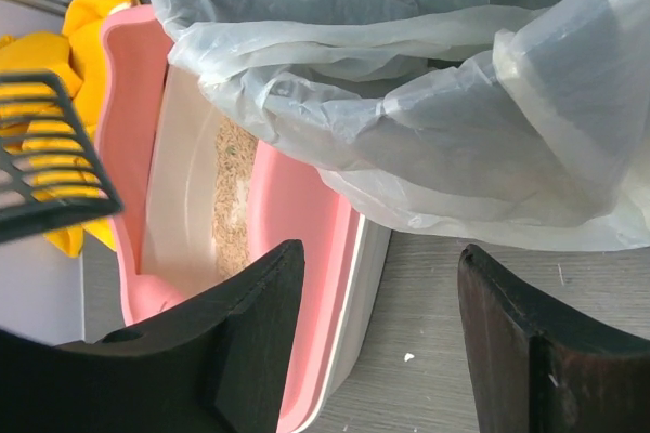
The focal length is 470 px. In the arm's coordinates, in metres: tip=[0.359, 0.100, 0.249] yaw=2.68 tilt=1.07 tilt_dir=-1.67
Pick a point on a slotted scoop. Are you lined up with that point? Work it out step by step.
Slotted scoop: pixel (15, 192)
Where the gripper would land if lowered vertically: (554, 241)
Error right in the picture ≈ -0.272 m
Error up in the picture ≈ 0.033 m
Picture right, in the arm's axes = (cos(yaw), sin(yaw)) = (cos(2.68), sin(2.68)) = (-0.895, 0.445)
Picture up, in the arm's axes = (-sin(yaw), cos(yaw)) = (-0.445, -0.895)
Move = error right · picture right + error up · picture up = -0.272 · (-0.895, 0.445) + 0.033 · (-0.445, -0.895) = (0.229, -0.151) m
Target = tip + move = (0.359, 0.100) + (0.229, -0.151) = (0.588, -0.051) m
Distance to move = √(0.229² + (-0.151)²) = 0.274 m
Lined up (within 0.02 m)? 0.274 ≥ 0.02, so no
